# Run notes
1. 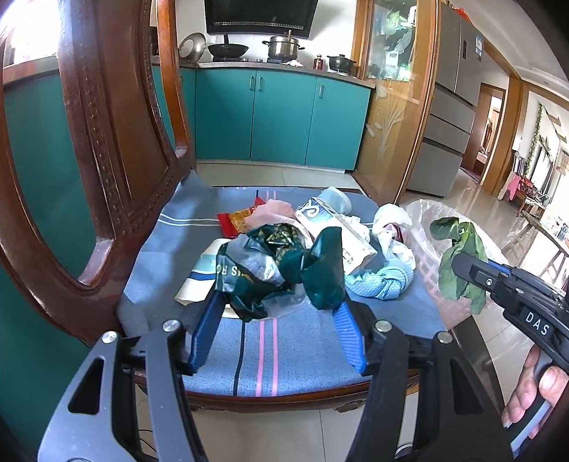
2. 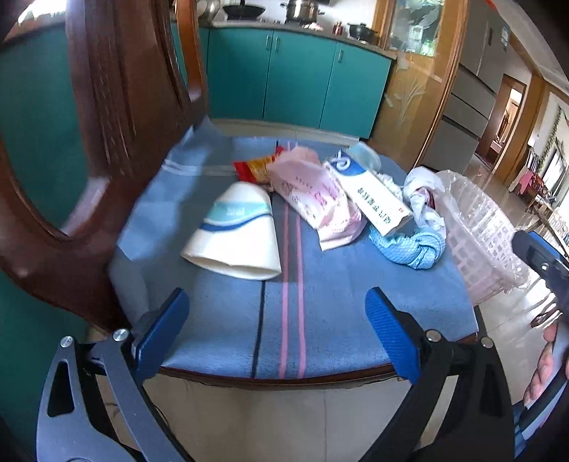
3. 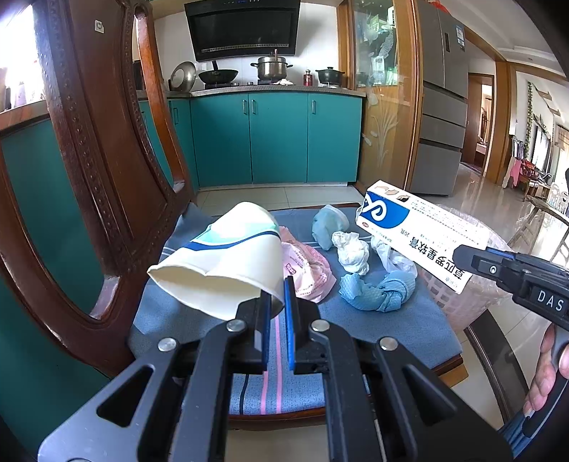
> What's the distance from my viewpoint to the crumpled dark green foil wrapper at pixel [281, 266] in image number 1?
The camera is 4.2 inches from the crumpled dark green foil wrapper at pixel [281, 266] in image number 1.
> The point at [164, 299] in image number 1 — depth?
I'd estimate 9.0 inches.
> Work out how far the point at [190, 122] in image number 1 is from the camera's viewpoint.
48.9 inches, roughly.
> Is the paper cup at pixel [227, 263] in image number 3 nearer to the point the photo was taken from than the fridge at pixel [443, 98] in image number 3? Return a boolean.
true
